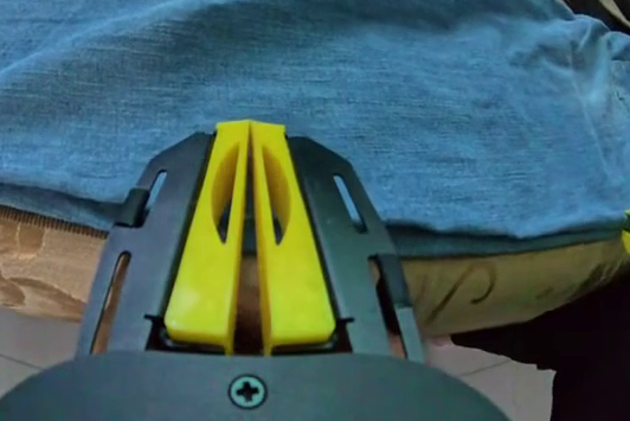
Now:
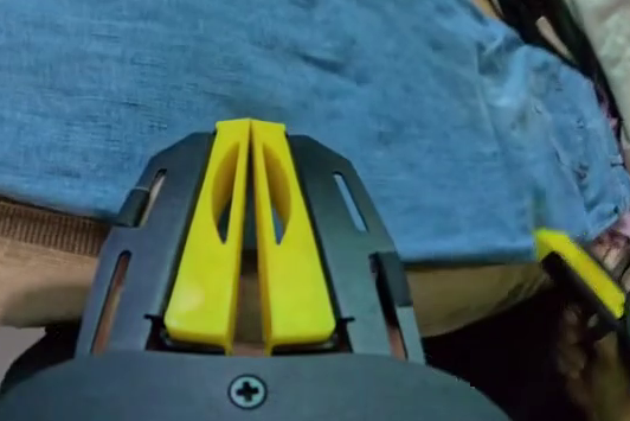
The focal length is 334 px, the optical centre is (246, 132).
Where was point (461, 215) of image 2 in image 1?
[544, 199]
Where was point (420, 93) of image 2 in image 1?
[500, 88]
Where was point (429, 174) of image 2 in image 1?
[513, 164]
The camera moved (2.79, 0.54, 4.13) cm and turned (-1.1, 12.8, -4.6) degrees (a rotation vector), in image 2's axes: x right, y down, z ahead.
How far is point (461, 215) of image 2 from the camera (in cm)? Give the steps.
Match in image 1: (544, 199)
Lens distortion: too large to triangulate
Depth ≈ 25.8 cm
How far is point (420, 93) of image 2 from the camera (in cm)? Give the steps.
Match in image 1: (500, 88)
Lens distortion: too large to triangulate
Depth ≈ 31.0 cm
